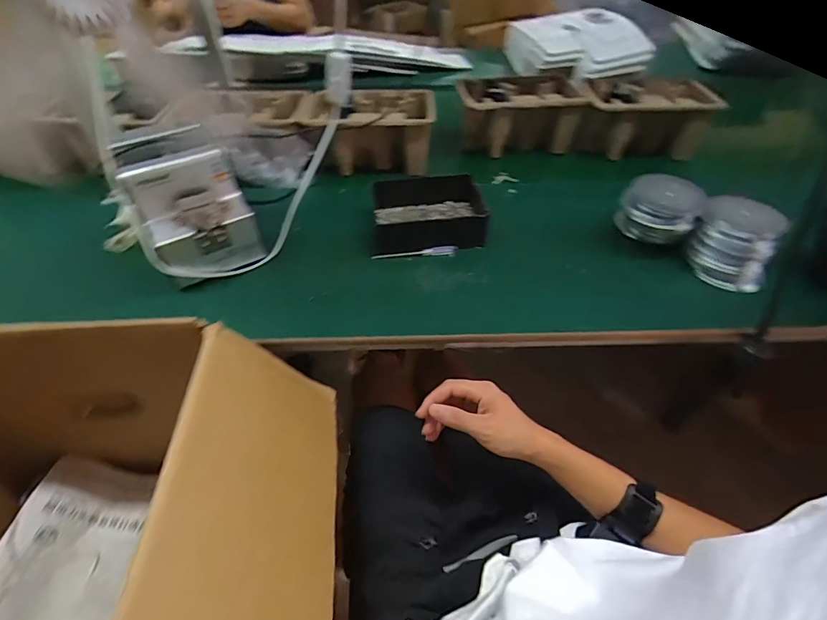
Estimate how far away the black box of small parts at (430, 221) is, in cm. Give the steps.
Edges: (375, 221), (487, 210)
Real size ≈ 17.3 cm
Apparent size = sqrt((487 - 375)^2 + (221 - 210)^2) = 113 px
Focal length ≈ 420 px
Distance from the camera = focal length * real size / apparent size = 420 * 17.3 / 113 = 64.3 cm
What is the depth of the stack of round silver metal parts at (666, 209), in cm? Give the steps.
Edges: (615, 210), (703, 210)
Real size ≈ 13.0 cm
Apparent size = 703 - 615 = 88 px
Distance from the camera = focal length * real size / apparent size = 420 * 13.0 / 88 = 62.0 cm
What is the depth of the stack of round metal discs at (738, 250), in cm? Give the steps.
Edges: (754, 200), (712, 286)
Real size ≈ 13.2 cm
Apparent size = sqrt((754 - 712)^2 + (286 - 200)^2) = 96 px
Distance from the camera = focal length * real size / apparent size = 420 * 13.2 / 96 = 57.8 cm
